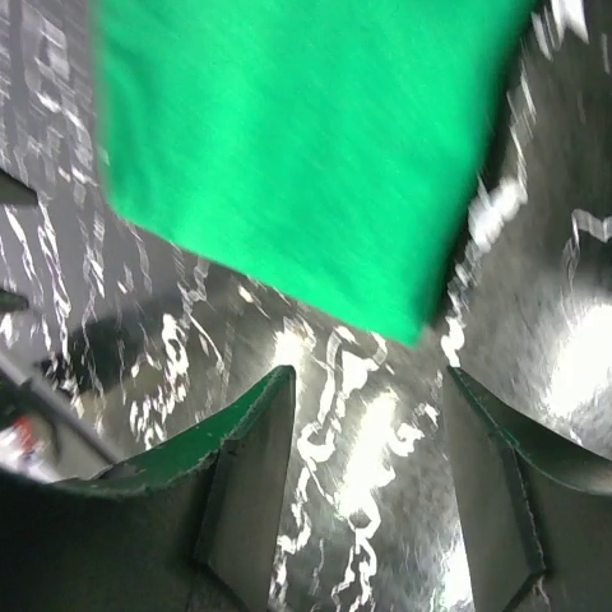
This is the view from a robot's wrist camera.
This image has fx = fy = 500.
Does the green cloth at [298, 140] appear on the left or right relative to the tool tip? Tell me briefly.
To bring the tool in line with the green cloth at [298, 140], nudge it left.
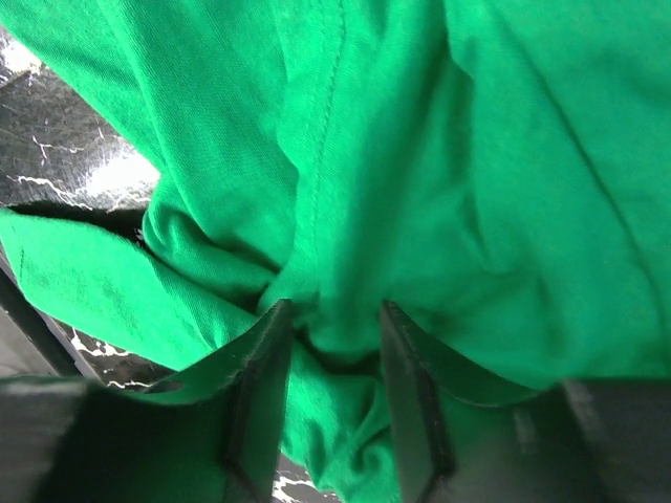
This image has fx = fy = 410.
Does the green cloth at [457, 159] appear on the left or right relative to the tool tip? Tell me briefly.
To bring the tool in line with the green cloth at [457, 159], nudge it right.
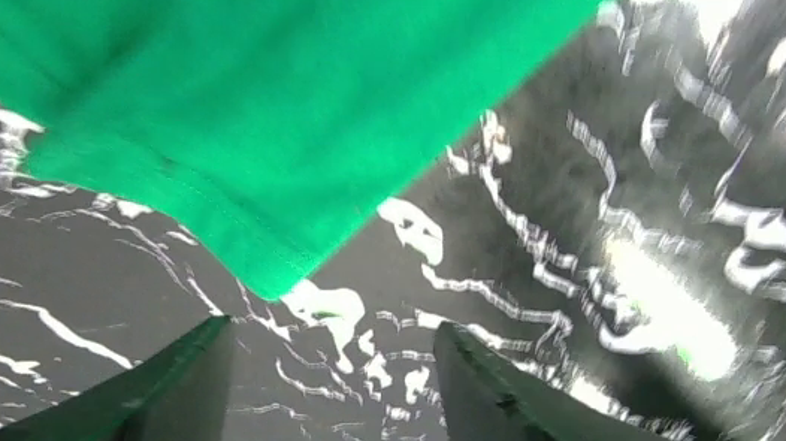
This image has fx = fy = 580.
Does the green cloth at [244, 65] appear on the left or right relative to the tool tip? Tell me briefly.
To bring the tool in line with the green cloth at [244, 65], nudge it left.
